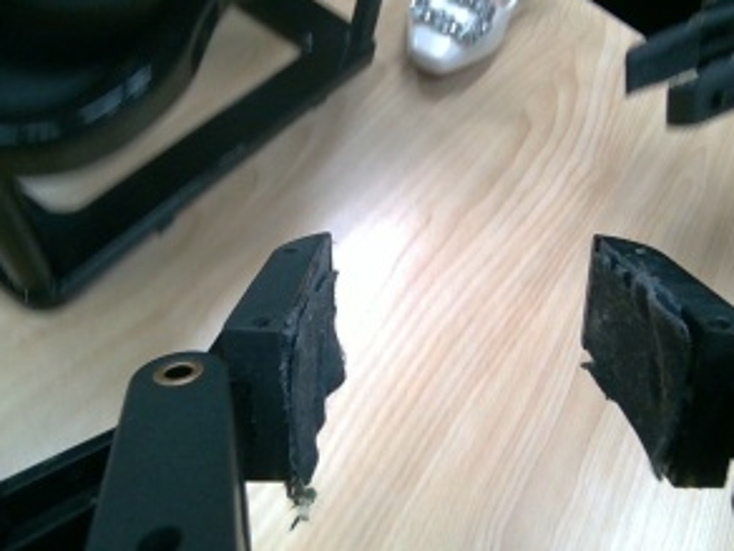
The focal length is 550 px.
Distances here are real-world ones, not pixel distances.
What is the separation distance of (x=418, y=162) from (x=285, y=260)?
26.1 cm

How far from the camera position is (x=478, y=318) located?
0.294 metres

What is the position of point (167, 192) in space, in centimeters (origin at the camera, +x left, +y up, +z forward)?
(9.8, 4.1, 27.6)

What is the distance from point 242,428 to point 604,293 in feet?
0.215

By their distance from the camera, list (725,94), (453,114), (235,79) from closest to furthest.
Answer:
(725,94)
(235,79)
(453,114)

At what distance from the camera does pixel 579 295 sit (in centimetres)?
31.8

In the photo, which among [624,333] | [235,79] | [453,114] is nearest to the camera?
[624,333]

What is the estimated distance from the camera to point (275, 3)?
0.372m

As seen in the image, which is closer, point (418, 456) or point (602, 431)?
point (418, 456)

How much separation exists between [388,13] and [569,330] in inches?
10.85

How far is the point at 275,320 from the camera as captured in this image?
76mm

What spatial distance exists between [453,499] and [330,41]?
0.949 ft

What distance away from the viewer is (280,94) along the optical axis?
32.8 centimetres

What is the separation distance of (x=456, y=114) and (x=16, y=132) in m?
0.275

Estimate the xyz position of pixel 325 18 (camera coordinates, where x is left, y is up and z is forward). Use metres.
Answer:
(0.028, 0.176, 0.372)

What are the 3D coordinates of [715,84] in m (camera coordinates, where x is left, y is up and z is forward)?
(-0.151, 0.083, 0.223)

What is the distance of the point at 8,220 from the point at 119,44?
83mm

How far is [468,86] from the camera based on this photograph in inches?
15.42

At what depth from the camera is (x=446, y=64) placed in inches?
14.10

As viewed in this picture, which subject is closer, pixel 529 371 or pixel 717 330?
pixel 717 330

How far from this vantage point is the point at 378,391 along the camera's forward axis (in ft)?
0.856

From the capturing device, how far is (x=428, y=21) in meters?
0.359

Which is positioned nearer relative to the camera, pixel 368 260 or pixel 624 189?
pixel 368 260
